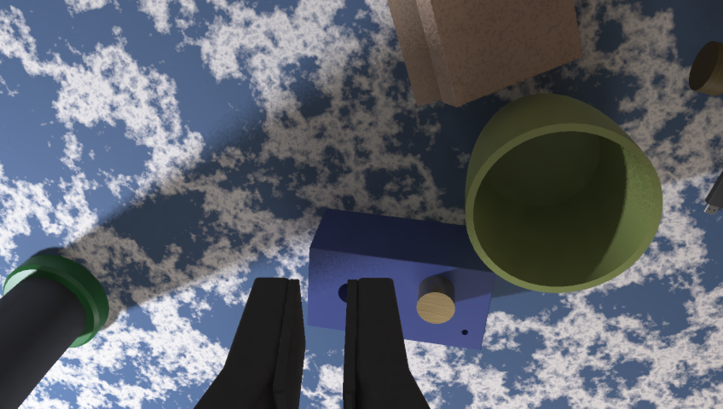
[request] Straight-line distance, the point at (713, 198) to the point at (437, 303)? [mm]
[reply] Approx. 208 millimeters.
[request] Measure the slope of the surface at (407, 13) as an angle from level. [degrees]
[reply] Approx. 0°.
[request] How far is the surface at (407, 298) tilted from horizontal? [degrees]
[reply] Approx. 0°.
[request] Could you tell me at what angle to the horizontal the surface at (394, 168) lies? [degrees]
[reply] Approx. 0°.
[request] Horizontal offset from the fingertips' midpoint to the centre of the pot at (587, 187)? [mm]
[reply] Approx. 124 millimeters.
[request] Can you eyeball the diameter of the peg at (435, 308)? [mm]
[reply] Approx. 25 millimeters.
